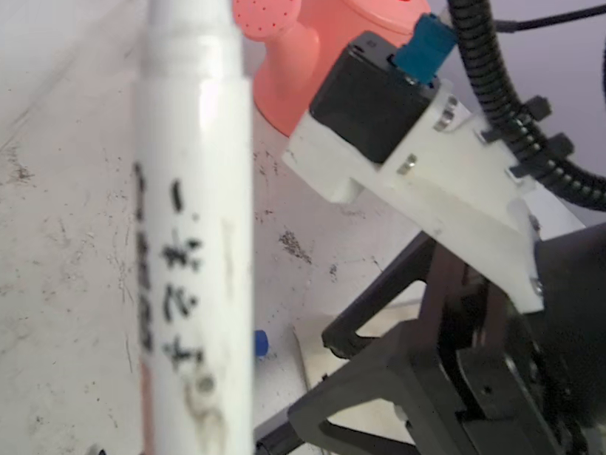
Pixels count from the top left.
Between point (414,332) and point (123,383), which is further from where the shot was taken?
Point (123,383).

Between point (333,1) and point (378,123), which is further from where the shot was taken?
Point (333,1).

Between point (126,332) and point (556,167), which is further from where the shot was taken?
Point (126,332).

I want to know how far point (28,183) is from the camera. Give it in cm. Roughly is fine. Don't use digits.
Twenty-seven centimetres.

Give an estimate of the distance between point (378,123) and point (333,1). Give it in cm. Roughly is fine. Don't use digits.
Twenty-two centimetres.

Length of the straight line joining point (556,167) and point (123,383) in cm? Roughly is fine. Don't use digits.
Twenty-one centimetres.

